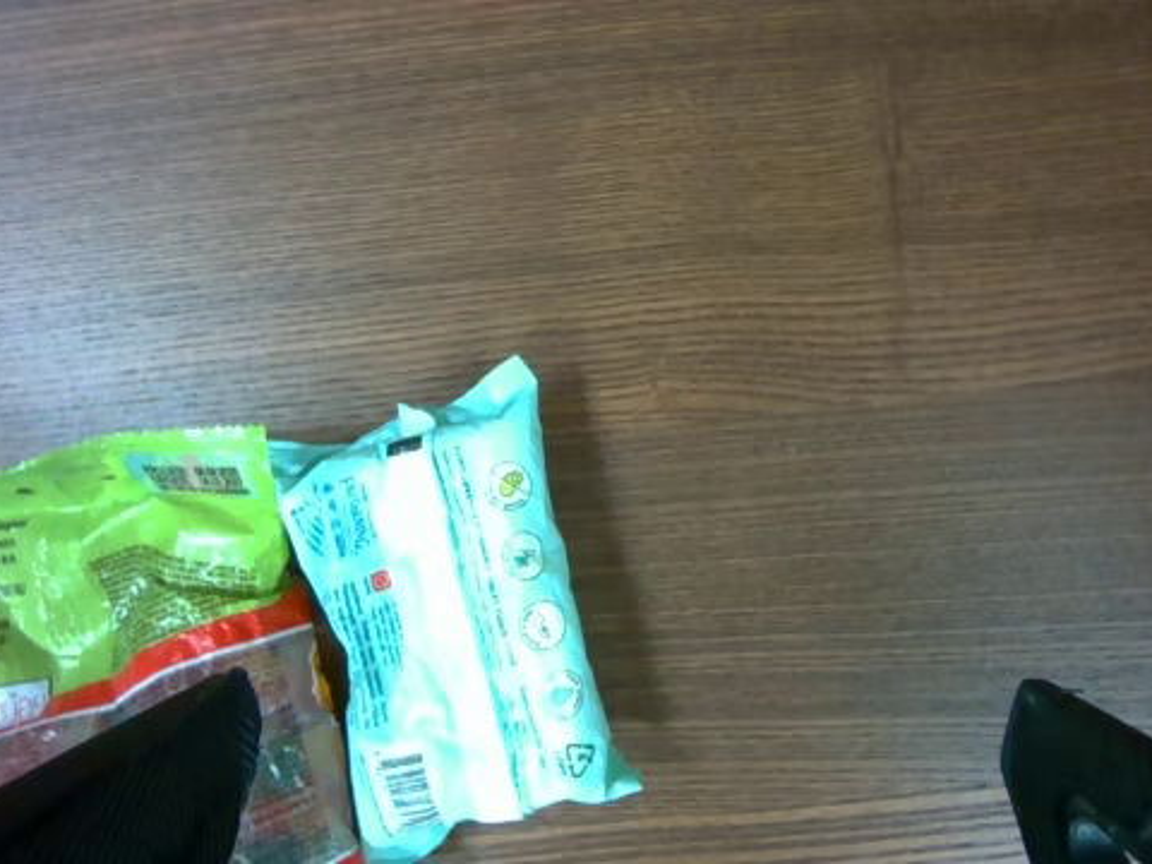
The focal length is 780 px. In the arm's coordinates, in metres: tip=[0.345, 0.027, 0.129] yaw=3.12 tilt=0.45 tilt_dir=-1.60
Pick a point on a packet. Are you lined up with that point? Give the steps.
Packet: pixel (416, 512)
Where the gripper would land: (632, 557)
Offset right in the picture ~ -0.057 m
Offset up in the picture ~ 0.016 m
Picture right, in the arm's axes = (cos(yaw), sin(yaw)) = (cos(3.12), sin(3.12)) = (-1.000, 0.022)
Picture up, in the arm's axes = (-sin(yaw), cos(yaw)) = (-0.022, -1.000)
Move = offset right * picture right + offset up * picture up = -0.057 * (-1.000, 0.022) + 0.016 * (-0.022, -1.000) = (0.057, -0.017) m
Goal = tip + move = (0.345, 0.027) + (0.057, -0.017) = (0.402, 0.010) m
Distance to move = sqrt(0.057**2 + (-0.017)**2) = 0.059 m
Lined up (within 0.02 m)? 0.059 >= 0.02, so no
